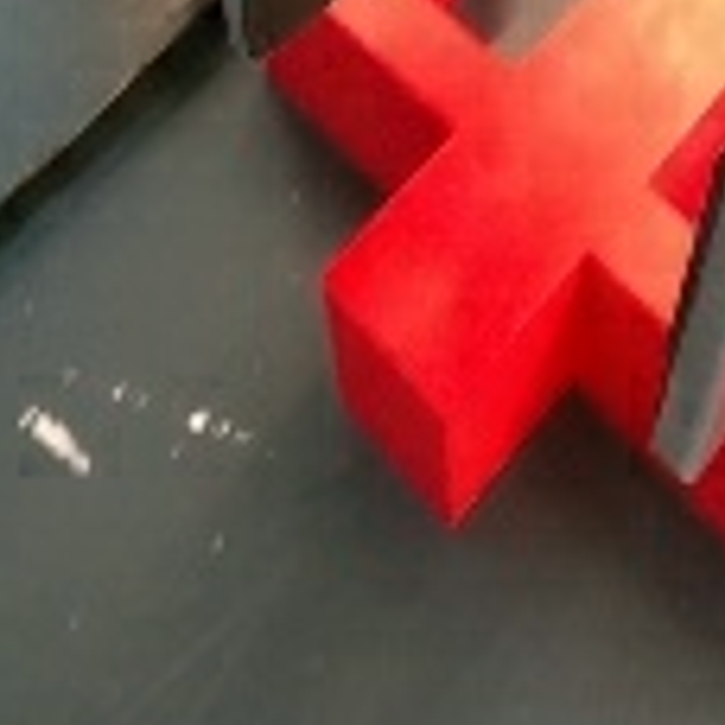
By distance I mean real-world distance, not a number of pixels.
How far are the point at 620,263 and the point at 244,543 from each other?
7.6cm

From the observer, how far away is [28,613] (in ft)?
0.59

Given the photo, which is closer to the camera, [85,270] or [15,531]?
[15,531]

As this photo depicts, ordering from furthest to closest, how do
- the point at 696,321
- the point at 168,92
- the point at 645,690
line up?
the point at 168,92 → the point at 645,690 → the point at 696,321

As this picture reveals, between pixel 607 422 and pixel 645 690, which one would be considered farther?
pixel 607 422

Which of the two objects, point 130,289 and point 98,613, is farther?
point 130,289

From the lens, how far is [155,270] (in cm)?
21.0

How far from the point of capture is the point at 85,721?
0.558ft

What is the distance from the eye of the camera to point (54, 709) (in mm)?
172

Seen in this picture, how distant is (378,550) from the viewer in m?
0.18

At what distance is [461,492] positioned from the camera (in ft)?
0.57

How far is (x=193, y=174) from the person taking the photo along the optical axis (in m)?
0.22

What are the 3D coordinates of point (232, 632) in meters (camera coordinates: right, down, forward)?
(-0.023, 0.035, 0.175)

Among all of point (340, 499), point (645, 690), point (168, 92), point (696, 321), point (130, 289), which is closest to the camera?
point (696, 321)

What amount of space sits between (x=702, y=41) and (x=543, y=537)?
75 millimetres

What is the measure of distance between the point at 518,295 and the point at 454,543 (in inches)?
1.46

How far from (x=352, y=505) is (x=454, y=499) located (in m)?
0.02

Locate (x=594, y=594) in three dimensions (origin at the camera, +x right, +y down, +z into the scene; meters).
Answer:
(0.040, 0.030, 0.171)

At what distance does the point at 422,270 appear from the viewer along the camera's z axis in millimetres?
166

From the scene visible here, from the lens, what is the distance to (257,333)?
0.20 metres

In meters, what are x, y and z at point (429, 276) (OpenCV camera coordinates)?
(0.011, -0.011, 0.165)

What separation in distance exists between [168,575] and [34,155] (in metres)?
0.08

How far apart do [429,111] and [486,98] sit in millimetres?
11
